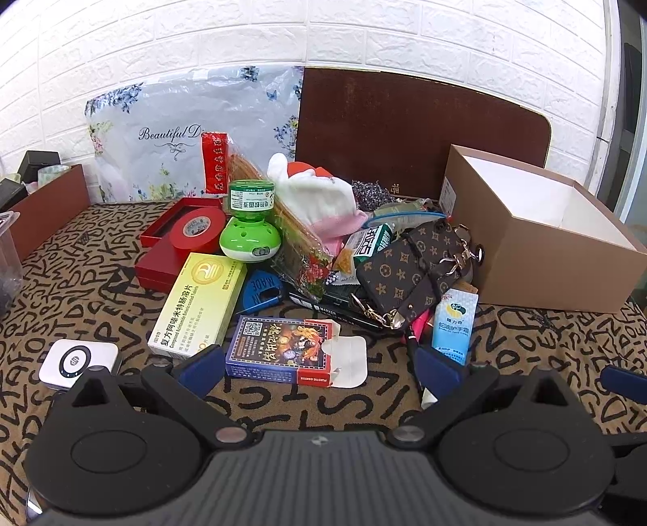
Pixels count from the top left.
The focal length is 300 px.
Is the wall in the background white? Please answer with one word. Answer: Yes
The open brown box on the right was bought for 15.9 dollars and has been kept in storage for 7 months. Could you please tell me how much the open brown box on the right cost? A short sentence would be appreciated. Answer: The open brown box cost 15.9 dollars.
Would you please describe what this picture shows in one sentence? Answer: A pile of assorted items, including small boxes, a brown patterned pouch and a green container, sits on a black-and-brown patterned cloth in front of a white brick-patterned wall, with black gripper parts in the foreground.
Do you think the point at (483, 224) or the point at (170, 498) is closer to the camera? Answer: the point at (170, 498)
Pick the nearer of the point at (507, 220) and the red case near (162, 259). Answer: the point at (507, 220)
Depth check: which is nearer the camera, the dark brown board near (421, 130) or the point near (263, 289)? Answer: the point near (263, 289)
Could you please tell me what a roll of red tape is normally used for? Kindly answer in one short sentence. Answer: It is normally used for sticking or sealing things together.
